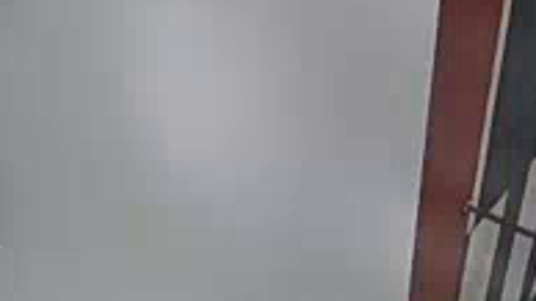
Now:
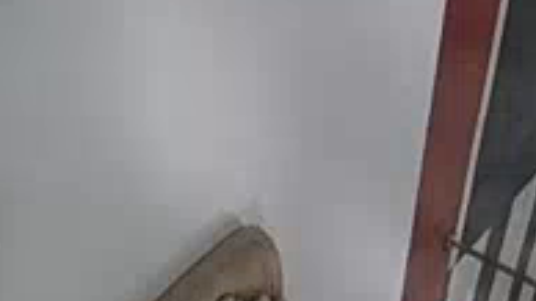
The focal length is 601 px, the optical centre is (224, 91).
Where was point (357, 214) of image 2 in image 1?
[361, 156]
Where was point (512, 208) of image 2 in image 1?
[529, 173]
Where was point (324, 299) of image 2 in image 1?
[331, 244]
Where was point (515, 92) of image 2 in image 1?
[527, 55]
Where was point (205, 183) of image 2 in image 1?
[198, 116]
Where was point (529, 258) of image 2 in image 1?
out of view
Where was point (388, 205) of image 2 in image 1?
[393, 149]
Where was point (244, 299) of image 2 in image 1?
moved
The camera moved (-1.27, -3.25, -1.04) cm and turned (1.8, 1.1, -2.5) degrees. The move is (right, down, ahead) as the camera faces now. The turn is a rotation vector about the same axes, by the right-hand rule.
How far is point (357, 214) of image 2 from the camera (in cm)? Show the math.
In image 1: (361, 156)
Lens distortion: small
Corrected for the turn = (361, 156) rotated by (-1.8, -1.1, 2.5) degrees = (346, 181)
Parallax in y = 181 - 214 = -33 px
Pixels from centre = 181 - 91 = 90 px
Depth = (focal length * move down - pixels from centre * move ahead) / parallax = (601 * (-3.25) - 90 * (-1.04)) / (-33) = (-1953.25 - (-93.6)) / (-33) = -1859.65 / (-33) = 56.4 cm
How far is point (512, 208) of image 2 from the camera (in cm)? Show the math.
In image 1: (529, 173)
Lens distortion: small
Corrected for the turn = (529, 173) rotated by (-1.8, -1.1, 2.5) degrees = (512, 204)
Parallax in y = 204 - 208 = -4 px, too small to triangulate
Depth ≈ 421.4 cm
